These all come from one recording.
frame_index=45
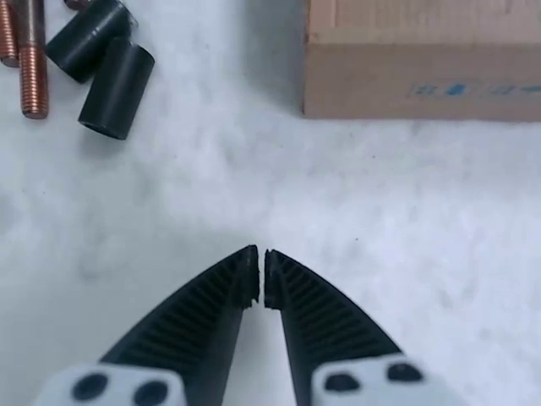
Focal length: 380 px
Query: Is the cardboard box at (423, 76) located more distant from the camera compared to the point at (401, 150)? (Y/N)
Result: N
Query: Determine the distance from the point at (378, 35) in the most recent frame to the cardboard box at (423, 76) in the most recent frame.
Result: 0.026 m
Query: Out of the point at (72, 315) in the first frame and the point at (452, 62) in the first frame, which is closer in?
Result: The point at (452, 62) in the first frame
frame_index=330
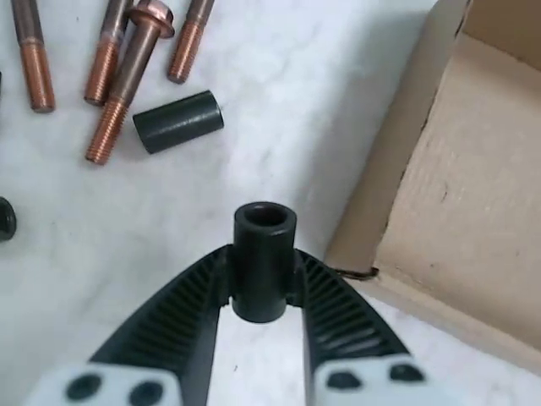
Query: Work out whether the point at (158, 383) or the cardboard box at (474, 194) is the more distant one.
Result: The cardboard box at (474, 194)
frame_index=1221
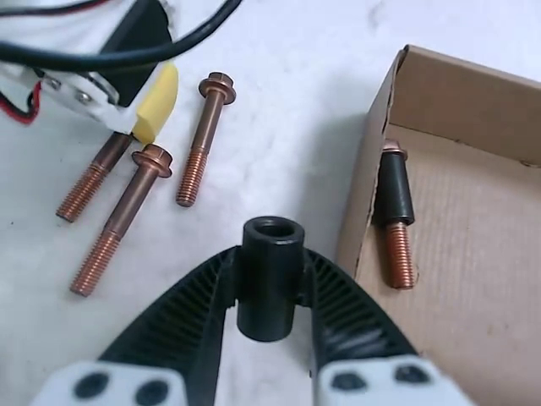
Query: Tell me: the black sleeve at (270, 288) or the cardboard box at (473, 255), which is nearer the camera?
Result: The black sleeve
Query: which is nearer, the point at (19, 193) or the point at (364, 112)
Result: The point at (19, 193)
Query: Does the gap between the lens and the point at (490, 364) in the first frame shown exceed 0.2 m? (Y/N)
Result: N
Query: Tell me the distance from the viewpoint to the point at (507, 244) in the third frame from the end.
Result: 0.150 m
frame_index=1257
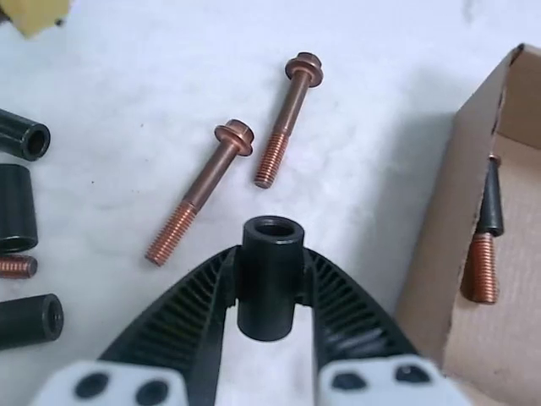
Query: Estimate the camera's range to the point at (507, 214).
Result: 0.199 m
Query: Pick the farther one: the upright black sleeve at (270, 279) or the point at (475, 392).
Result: The point at (475, 392)
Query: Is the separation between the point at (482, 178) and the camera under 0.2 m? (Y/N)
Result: Y
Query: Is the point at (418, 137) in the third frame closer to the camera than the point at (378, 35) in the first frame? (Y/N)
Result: N
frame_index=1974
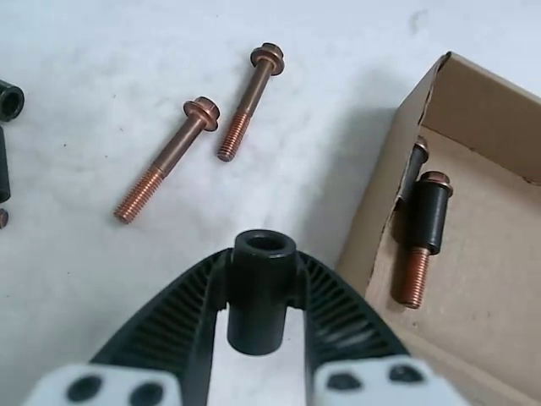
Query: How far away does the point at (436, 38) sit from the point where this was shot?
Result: 0.285 m
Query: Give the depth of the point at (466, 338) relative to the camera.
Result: 0.199 m
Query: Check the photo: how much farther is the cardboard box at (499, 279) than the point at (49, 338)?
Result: 0.055 m
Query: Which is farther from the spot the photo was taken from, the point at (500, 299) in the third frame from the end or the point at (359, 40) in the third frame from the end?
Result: The point at (359, 40) in the third frame from the end
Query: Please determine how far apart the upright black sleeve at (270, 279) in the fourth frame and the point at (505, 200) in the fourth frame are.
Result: 0.150 m
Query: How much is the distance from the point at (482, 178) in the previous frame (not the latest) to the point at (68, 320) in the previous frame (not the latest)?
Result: 0.174 m
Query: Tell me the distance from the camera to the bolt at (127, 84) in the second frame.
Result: 0.165 m
